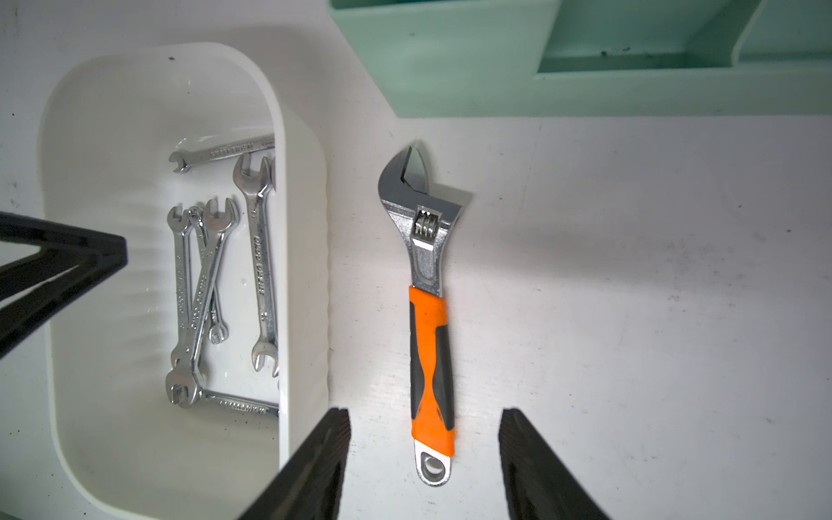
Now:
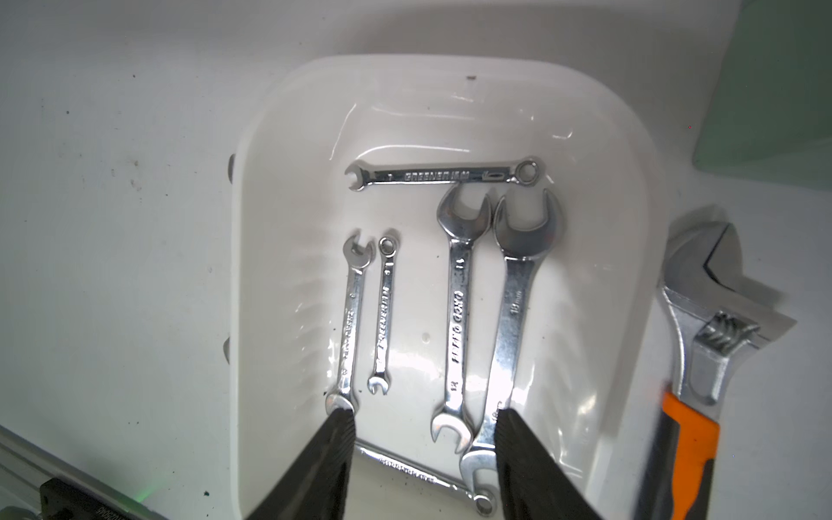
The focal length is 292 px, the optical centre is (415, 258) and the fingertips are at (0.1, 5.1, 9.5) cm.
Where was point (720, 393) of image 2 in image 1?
[435, 272]
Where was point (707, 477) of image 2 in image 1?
[442, 341]
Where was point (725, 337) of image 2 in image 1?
[428, 229]
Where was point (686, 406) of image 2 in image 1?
[417, 289]
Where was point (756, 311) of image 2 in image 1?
[437, 204]
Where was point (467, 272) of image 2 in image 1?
[259, 218]
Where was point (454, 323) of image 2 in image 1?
[257, 263]
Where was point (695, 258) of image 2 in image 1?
[394, 174]
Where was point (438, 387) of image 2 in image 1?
[257, 322]
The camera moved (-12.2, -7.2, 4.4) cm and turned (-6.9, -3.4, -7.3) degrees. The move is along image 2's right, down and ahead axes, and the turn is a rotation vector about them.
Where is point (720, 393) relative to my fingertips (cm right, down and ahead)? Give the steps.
Same point in image 1: (435, 272)
Lens distortion: small
Without the rotation = (435, 272) rotated by (6.9, 3.4, 7.3) degrees = (453, 240)
Parallax in x = 453 − 720 = -267 px
Pixels from centre = 453 − 415 = 38 px
Depth = (focal length × move right − pixels from centre × move ahead) / parallax = (292 × (-12.2) − 38 × 4.4) / (-267) = (-3562.4 − 167.2) / (-267) = -3729.6 / (-267) = 14.0 cm
Right of the camera ≈ 14.7 cm
Down from the camera ≈ 6.1 cm
From the fingertips = (right, down, depth) − fingertips = (14.7, 6.1, 14.0) − (0.1, 5.1, 9.5) = (14.6, 1.0, 4.5) cm
Between the fingers? no
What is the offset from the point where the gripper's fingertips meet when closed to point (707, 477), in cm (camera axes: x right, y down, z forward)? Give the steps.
Same point in image 1: (442, 341)
Lens distortion: small
Without the rotation = (442, 341) rotated by (6.9, 3.4, 7.3) degrees = (450, 308)
Parallax in x = 450 − 707 = -257 px
Pixels from centre = 450 − 415 = 35 px
Depth = (focal length × move right − pixels from centre × move ahead) / parallax = (292 × (-12.2) − 35 × 4.4) / (-257) = (-3562.4 − 154) / (-257) = -3716.4 / (-257) = 14.5 cm
Right of the camera ≈ 14.6 cm
Down from the camera ≈ 10.2 cm
From the fingertips = (right, down, depth) − fingertips = (14.6, 10.2, 14.5) − (0.1, 5.1, 9.5) = (14.5, 5.1, 5.0) cm
Between the fingers? no
